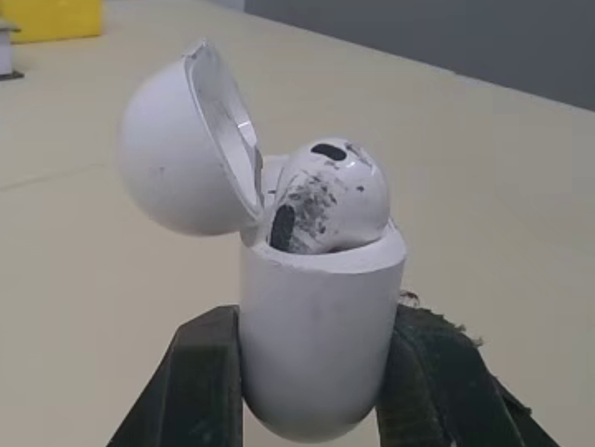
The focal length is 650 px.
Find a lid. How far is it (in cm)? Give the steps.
Pixel: (190, 161)
Edge pixels: (156, 75), (220, 233)
Apparent size = √((220 − 156)² + (233 − 75)²) = 170 px
Actual size ≈ 1.9 cm
Distance from the camera = focal length × actual size ÷ apparent size = 650 × 1.9 ÷ 170 = 7.3 cm
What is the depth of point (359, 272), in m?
0.072
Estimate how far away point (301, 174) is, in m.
0.075
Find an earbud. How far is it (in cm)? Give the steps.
Pixel: (333, 194)
Edge pixels: (275, 197), (389, 197)
Apparent size = 389 − 275 = 114 px
Actual size ≈ 1.3 cm
Distance from the camera = focal length × actual size ÷ apparent size = 650 × 1.3 ÷ 114 = 7.4 cm
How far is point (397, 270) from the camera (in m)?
0.076
